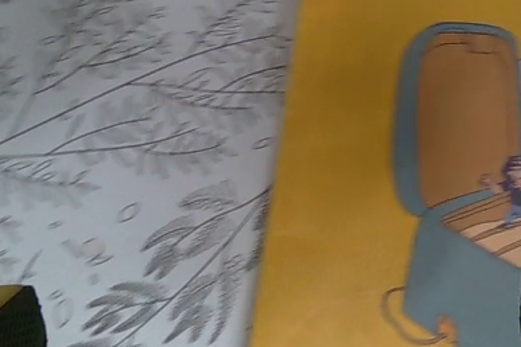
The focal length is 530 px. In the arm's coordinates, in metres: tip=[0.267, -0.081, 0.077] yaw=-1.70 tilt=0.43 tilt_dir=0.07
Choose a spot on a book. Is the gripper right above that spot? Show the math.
Book: at (494, 121)
Where the gripper would land: (299, 230)
Offset right in the picture: about 0.053 m
Offset up in the picture: about 0.029 m
Picture right, in the arm's axes = (cos(yaw), sin(yaw)) = (cos(-1.70), sin(-1.70)) = (-0.129, -0.992)
Picture up, in the arm's axes = (-sin(yaw), cos(yaw)) = (0.992, -0.129)
Move = offset right * picture right + offset up * picture up = 0.053 * (-0.129, -0.992) + 0.029 * (0.992, -0.129) = (0.022, -0.056) m
Goal = tip + move = (0.267, -0.081) + (0.022, -0.056) = (0.289, -0.137) m
Length of the move = sqrt(0.022^2 + (-0.056)^2) = 0.060 m
Lined up (within 0.02 m)? 0.060 >= 0.02, so no
